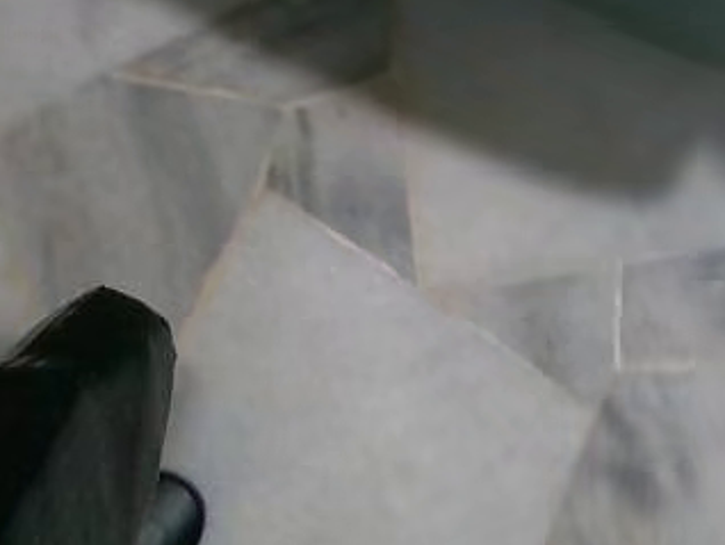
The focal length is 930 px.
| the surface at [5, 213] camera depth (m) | 0.629 |
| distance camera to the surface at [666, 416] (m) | 0.687 |
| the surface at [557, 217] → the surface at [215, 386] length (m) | 0.272 |
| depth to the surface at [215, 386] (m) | 0.645 |
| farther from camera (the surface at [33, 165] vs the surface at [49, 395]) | surface at [33, 165] |
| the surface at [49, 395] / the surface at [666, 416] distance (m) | 0.668 |
